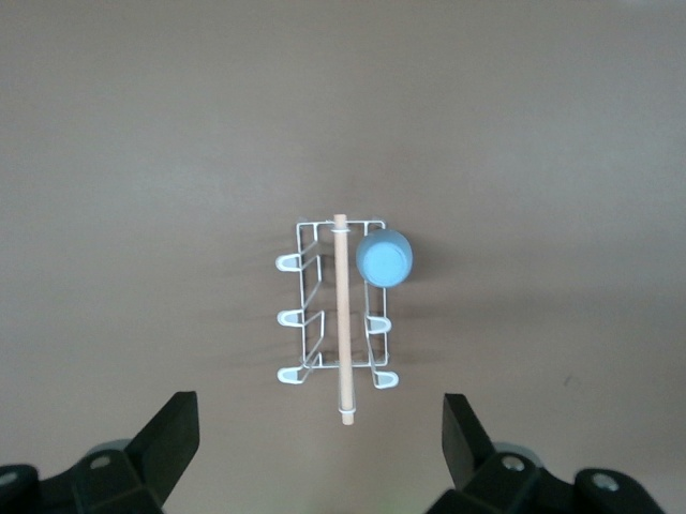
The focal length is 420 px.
measured depth of the blue cup ... 19.3 inches
the blue cup real width ... 2.6 inches
